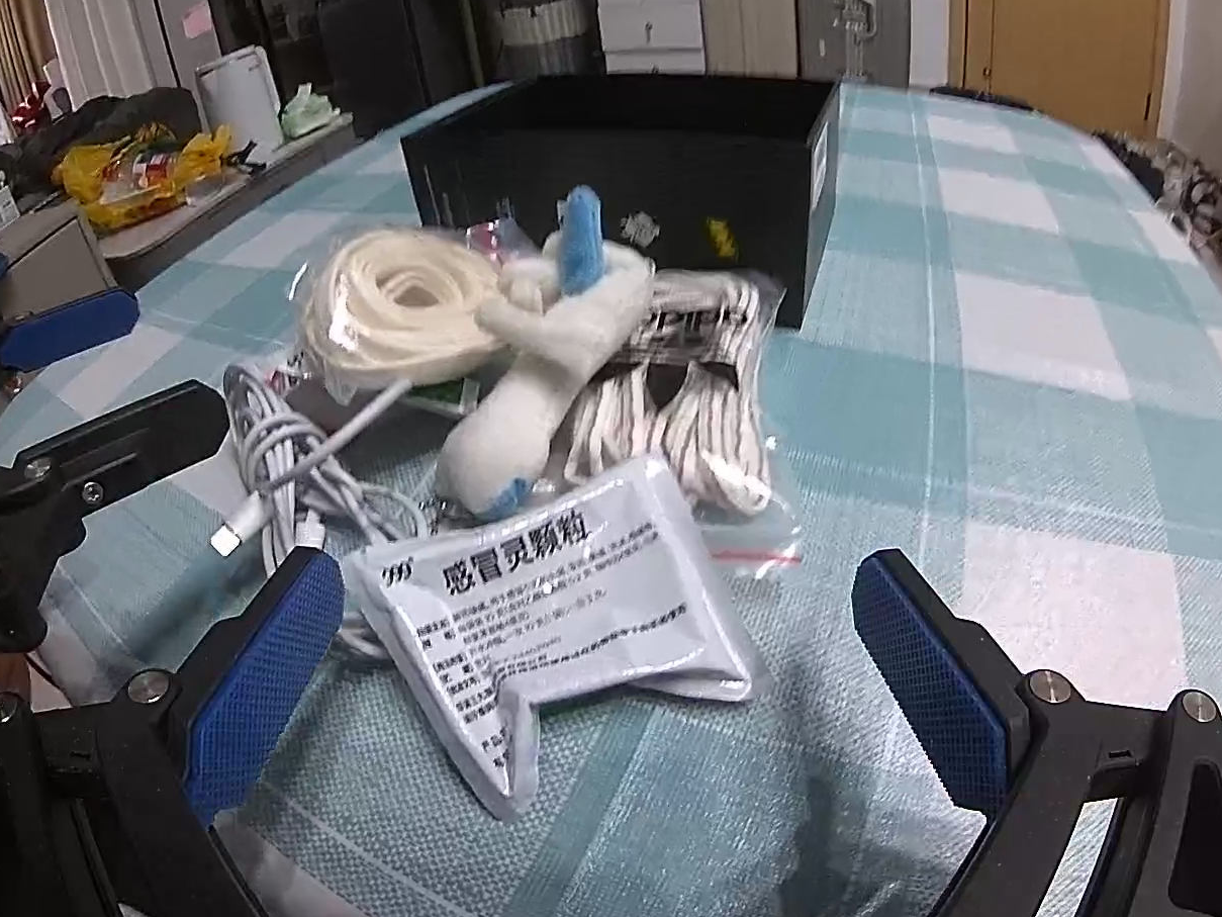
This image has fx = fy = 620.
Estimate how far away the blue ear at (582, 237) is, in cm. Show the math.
Actual size ≈ 3.2 cm
Edges: (582, 186), (582, 292)
Size in pixels = 292 - 186 = 106 px
Distance from the camera = focal length * actual size / size in pixels = 620 * 3.2 / 106 = 18.7 cm
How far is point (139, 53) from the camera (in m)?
2.446
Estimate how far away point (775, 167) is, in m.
0.195
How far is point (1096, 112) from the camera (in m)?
1.651
